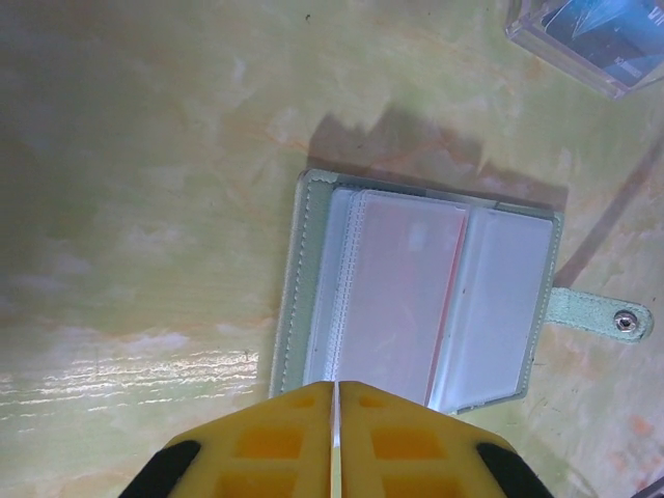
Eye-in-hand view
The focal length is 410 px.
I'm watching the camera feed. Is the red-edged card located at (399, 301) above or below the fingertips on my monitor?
Above.
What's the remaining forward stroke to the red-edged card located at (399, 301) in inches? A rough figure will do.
2 inches.
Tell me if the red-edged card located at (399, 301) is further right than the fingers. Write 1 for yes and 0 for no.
1
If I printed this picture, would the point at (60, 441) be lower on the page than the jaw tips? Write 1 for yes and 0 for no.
1.
